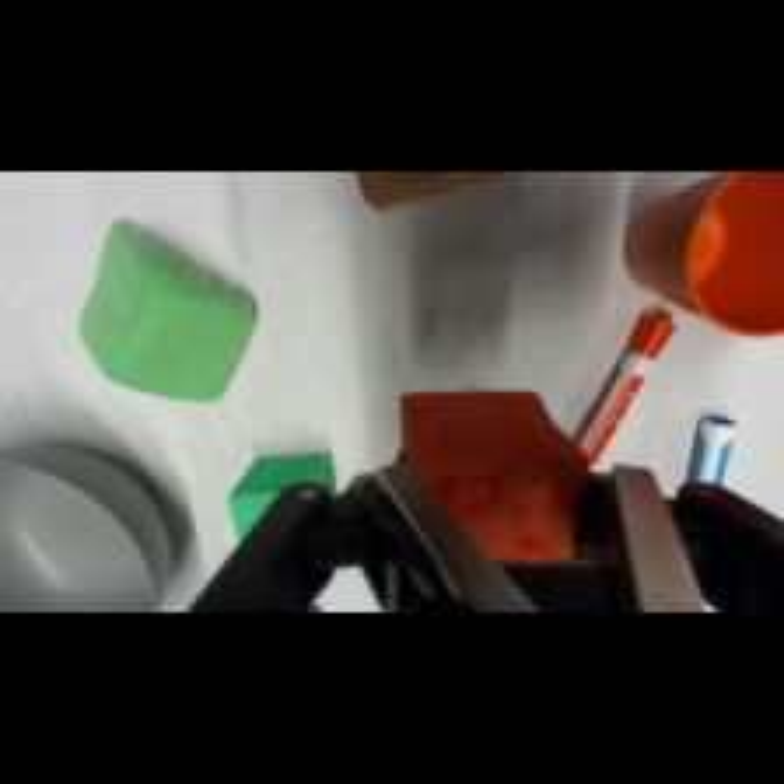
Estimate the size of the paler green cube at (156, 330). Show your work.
Physical size ≈ 8.4 cm
Edges: (129, 385), (191, 260)
Size in the image = √((191 - 129)² + (385 - 260)²) = 140 px
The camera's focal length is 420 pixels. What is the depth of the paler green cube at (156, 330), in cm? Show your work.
Distance from the camera = focal length × physical size / size in the image = 420 × 8.4 / 140 = 25.2 cm
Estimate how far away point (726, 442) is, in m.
0.28
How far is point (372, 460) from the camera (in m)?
0.31
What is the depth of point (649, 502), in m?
0.10
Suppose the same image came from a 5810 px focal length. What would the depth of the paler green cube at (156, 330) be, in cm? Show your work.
Distance from the camera = focal length × physical size / size in the image = 5810 × 8.4 / 140 = 348.6 cm
